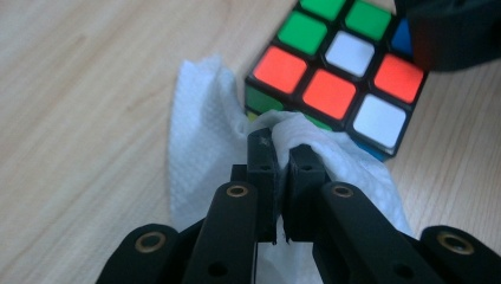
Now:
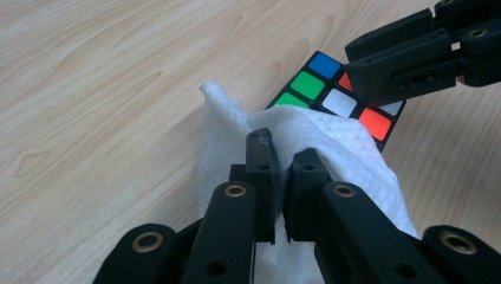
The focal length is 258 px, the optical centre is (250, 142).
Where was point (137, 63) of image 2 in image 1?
[53, 29]
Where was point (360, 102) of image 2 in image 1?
moved
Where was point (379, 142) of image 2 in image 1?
moved
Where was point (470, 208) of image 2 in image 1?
[473, 146]
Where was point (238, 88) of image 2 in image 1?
[181, 41]
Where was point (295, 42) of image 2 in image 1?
out of view
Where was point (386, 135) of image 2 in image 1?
moved
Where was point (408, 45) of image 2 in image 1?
moved
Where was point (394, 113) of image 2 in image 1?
moved
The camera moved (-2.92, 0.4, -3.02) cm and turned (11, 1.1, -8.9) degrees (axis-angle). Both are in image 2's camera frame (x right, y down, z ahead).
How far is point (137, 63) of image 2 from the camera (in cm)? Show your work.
Match in image 1: (53, 29)
Lens distortion: small
With the camera's turn undone = (53, 29) rotated by (-11, -1.1, 8.9) degrees = (75, 56)
Disparity in x = 75 - 137 = -62 px
Pixels from centre = 75 - 250 = -175 px
Depth = (focal length × move right - pixels from centre × move ahead) / disparity = (258 × (-2.92) - (-175) × (-3.02)) / (-62) = (-753.36 - 528.5) / (-62) = -1281.86 / (-62) = 20.7 cm
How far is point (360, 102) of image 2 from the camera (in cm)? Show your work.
Match in image 1: it moved, so can't triangulate
Depth ≈ 12.7 cm
